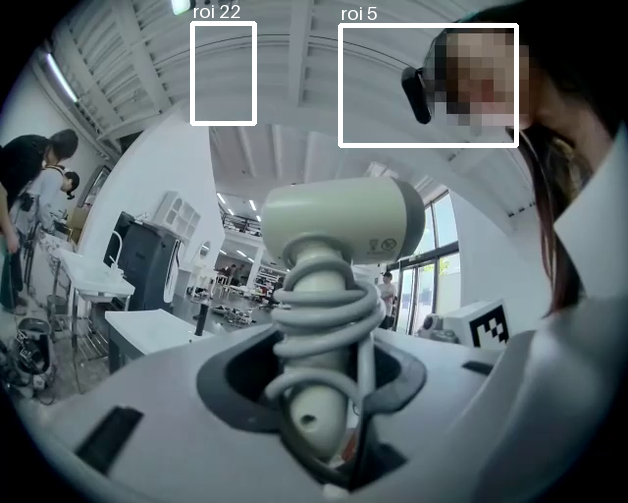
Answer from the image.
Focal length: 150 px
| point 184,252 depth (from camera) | 2.76 m. |
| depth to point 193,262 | 3.16 m. |
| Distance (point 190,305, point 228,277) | 3.79 m. |
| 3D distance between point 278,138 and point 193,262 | 5.31 m. |
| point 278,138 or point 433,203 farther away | Point 278,138. |
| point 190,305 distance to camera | 2.23 m. |
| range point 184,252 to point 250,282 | 3.33 m. |
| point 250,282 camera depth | 5.82 m. |
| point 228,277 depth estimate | 5.79 m. |
